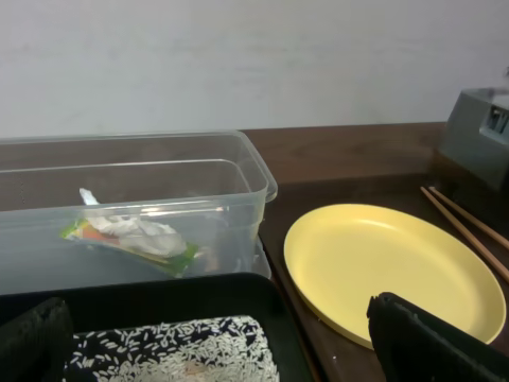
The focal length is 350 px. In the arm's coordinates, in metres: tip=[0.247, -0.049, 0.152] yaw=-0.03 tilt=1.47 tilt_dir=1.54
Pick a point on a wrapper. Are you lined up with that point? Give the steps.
Wrapper: at (136, 239)
Going straight down, the gripper lands: below the picture
Gap right in the picture ≈ -0.056 m
Gap up in the picture ≈ 0.136 m
Picture right, in the arm's axes = (cos(yaw), sin(yaw)) = (cos(-0.03), sin(-0.03)) = (1.000, -0.030)
Picture up, in the arm's axes = (-sin(yaw), cos(yaw)) = (0.030, 1.000)
Move = gap right · picture right + gap up · picture up = -0.056 · (1.000, -0.030) + 0.136 · (0.030, 1.000) = (-0.052, 0.138) m
Target = tip + move = (0.247, -0.049) + (-0.052, 0.138) = (0.195, 0.089) m
Distance to move = √((-0.052)² + 0.138²) = 0.147 m
Lined up (within 0.02 m)? 0.147 ≥ 0.02, so no
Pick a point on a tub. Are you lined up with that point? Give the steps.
Tub: at (253, 174)
Going straight down, the gripper lands: below the picture
Gap right in the picture ≈ 0.034 m
Gap up in the picture ≈ 0.199 m
Picture right, in the arm's axes = (cos(yaw), sin(yaw)) = (cos(-0.03), sin(-0.03)) = (1.000, -0.030)
Picture up, in the arm's axes = (-sin(yaw), cos(yaw)) = (0.030, 1.000)
Move = gap right · picture right + gap up · picture up = 0.034 · (1.000, -0.030) + 0.199 · (0.030, 1.000) = (0.040, 0.198) m
Target = tip + move = (0.247, -0.049) + (0.040, 0.198) = (0.287, 0.149) m
Distance to move = √(0.040² + 0.198²) = 0.202 m
Lined up (within 0.02 m)? 0.202 ≥ 0.02, so no
